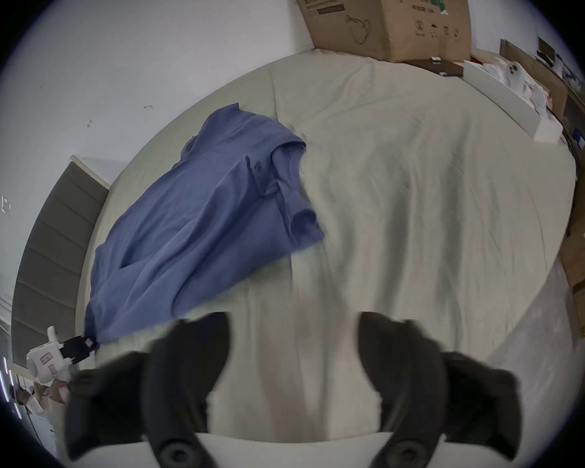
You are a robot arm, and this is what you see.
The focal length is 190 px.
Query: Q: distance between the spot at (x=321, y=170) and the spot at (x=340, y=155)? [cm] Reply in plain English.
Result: It comes to 3.5 centimeters.
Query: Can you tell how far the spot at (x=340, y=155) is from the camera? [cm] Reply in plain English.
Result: About 23.2 centimeters.
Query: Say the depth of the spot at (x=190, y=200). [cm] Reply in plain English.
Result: Around 28.3 centimeters.
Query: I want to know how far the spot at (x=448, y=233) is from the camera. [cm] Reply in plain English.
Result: Estimated at 14.7 centimeters.
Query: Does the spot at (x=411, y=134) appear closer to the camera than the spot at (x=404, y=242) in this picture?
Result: No.
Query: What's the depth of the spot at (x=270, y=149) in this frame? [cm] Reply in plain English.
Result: 24.5 centimeters.
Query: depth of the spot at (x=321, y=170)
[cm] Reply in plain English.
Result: That's 23.1 centimeters.
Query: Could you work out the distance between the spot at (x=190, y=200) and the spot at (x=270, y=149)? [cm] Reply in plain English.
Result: roughly 15.9 centimeters
